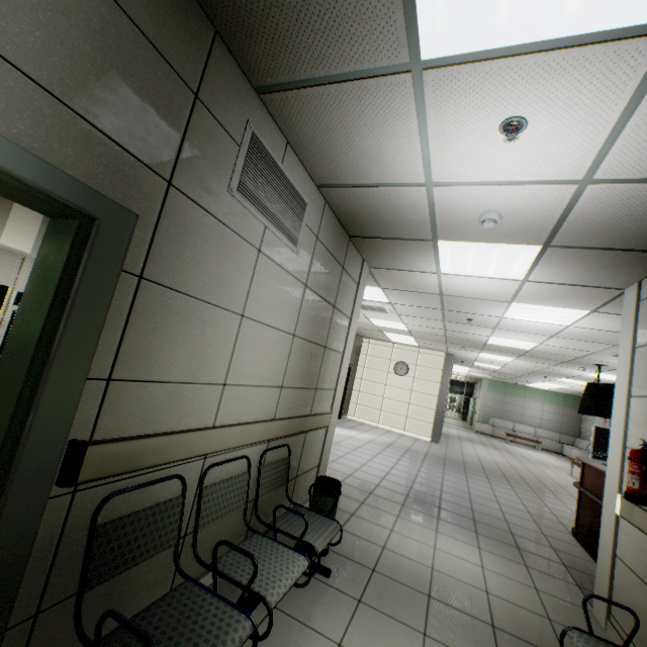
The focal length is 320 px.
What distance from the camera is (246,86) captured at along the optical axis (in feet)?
6.45

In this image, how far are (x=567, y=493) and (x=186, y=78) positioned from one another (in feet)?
36.1

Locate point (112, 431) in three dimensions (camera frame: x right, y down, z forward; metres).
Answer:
(-0.99, 0.51, 1.52)

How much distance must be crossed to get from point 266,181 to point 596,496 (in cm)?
602

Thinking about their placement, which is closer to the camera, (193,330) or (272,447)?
(193,330)

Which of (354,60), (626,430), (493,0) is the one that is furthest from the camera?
(626,430)

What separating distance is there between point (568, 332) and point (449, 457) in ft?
17.5

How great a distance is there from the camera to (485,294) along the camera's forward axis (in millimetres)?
4781

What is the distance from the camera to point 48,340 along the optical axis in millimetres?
1217

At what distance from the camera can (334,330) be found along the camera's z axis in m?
3.92

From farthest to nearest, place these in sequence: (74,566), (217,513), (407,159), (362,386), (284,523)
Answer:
(362,386) → (284,523) → (407,159) → (217,513) → (74,566)

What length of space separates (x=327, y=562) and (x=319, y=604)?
0.55 meters

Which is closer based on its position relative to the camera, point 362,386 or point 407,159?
point 407,159

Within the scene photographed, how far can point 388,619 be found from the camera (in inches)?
95.7

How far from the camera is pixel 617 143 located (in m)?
1.81

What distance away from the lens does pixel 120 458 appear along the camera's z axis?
5.00ft

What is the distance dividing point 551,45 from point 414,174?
1.08 meters

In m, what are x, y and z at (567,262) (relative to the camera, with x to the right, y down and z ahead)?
(2.47, -0.62, 3.27)

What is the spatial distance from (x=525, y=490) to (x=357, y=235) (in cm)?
749

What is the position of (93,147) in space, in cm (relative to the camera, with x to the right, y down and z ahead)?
(-90, -69, 127)

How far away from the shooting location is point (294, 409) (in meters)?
3.27

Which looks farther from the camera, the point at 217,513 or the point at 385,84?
the point at 217,513

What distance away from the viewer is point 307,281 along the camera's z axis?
310 cm
